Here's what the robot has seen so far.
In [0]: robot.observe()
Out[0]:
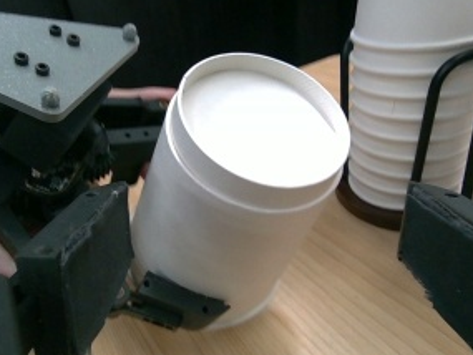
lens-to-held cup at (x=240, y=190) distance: 116 millimetres
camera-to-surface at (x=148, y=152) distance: 193 millimetres
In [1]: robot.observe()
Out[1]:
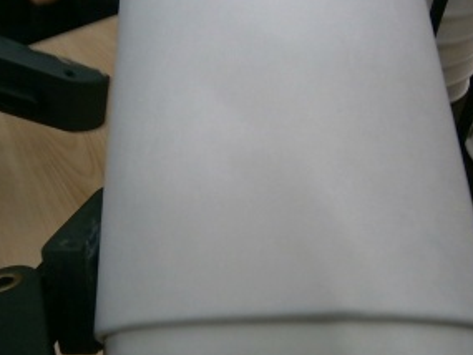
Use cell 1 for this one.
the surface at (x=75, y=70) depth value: 111 millimetres
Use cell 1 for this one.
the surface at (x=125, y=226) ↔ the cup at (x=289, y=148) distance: 33 millimetres
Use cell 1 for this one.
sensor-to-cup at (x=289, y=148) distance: 61 millimetres
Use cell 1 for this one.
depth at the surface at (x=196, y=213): 61 millimetres
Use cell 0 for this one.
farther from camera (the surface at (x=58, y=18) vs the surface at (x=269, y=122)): the surface at (x=58, y=18)
